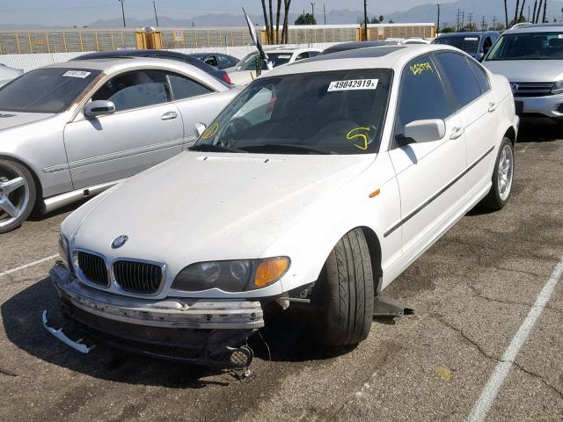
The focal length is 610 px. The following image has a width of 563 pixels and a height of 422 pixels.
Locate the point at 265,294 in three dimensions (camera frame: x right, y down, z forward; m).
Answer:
(-0.08, 0.39, 2.83)

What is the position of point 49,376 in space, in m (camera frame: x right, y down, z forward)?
(-1.26, 0.90, 3.33)

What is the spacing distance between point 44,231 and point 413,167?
380 centimetres

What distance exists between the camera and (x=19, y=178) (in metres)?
5.84

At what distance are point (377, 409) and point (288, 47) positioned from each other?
13.4m

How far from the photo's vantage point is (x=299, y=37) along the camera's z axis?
181 feet

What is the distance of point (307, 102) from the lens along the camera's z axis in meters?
4.22

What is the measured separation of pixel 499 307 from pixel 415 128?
4.06ft

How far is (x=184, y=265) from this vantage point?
2.88 metres

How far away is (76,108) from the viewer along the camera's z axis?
626cm

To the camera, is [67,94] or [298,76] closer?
[298,76]

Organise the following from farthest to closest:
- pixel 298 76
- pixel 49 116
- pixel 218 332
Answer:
pixel 49 116, pixel 298 76, pixel 218 332

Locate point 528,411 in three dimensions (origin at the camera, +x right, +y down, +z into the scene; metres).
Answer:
(1.13, 0.92, 2.80)

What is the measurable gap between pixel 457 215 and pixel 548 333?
130cm

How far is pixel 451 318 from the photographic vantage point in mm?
3715

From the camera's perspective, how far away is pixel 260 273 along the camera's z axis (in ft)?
9.32

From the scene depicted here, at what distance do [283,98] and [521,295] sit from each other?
6.88 ft

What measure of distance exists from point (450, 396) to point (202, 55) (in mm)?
19511

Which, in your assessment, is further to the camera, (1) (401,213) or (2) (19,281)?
(2) (19,281)

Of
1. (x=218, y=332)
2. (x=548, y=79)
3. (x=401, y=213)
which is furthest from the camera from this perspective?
(x=548, y=79)

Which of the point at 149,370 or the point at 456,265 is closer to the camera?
the point at 149,370

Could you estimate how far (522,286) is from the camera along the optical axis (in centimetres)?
413

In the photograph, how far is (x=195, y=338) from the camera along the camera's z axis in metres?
2.92
